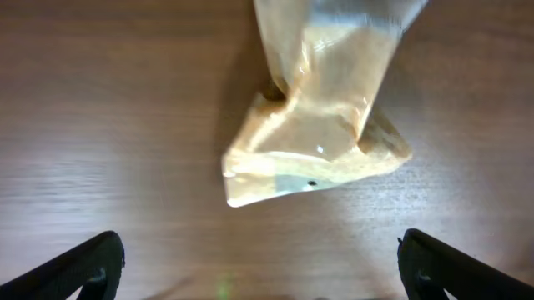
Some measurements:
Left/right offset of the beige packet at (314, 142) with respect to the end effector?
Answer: Something like 3.2 centimeters right.
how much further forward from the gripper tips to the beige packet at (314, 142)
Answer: Around 9.7 centimeters to go.
